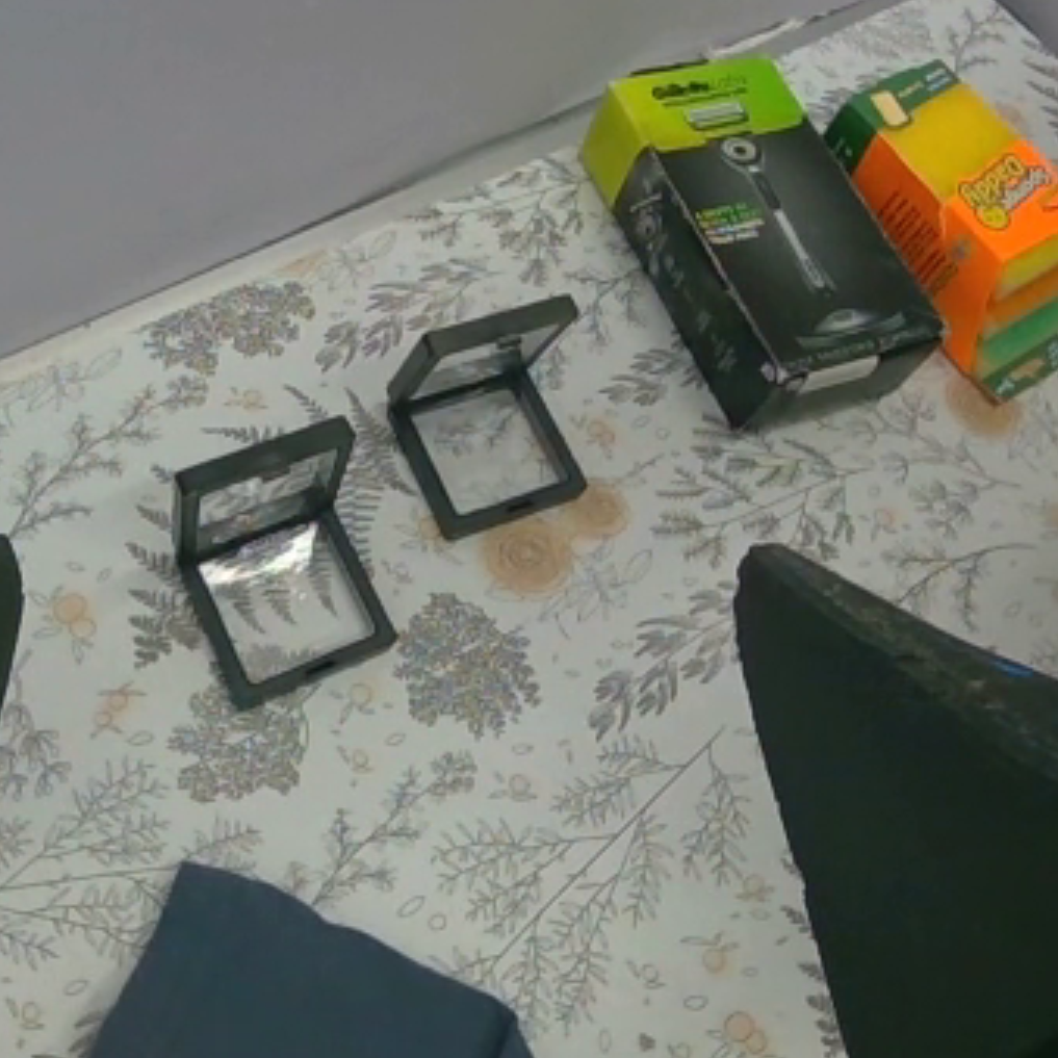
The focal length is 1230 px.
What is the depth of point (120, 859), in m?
0.404
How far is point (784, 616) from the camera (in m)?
0.130
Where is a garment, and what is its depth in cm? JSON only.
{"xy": [266, 1034], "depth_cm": 38.7}
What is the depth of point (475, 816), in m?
0.427
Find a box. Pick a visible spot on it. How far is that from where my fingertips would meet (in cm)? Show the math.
Where the fingertips would meet: pixel (373, 569), depth ≈ 14.9 cm
Box: pixel (800, 316), depth ≈ 48.5 cm
Forward = object depth − fingertip depth = 48.5 − 14.9 = 33.6 cm
Right of the fingertips ≈ 16.6 cm
Down from the fingertips ≈ -6.0 cm
Straight-line distance = √(forward² + right² + down²) = √(33.6² + 16.6² + (-6.0)²) = 38.0 cm
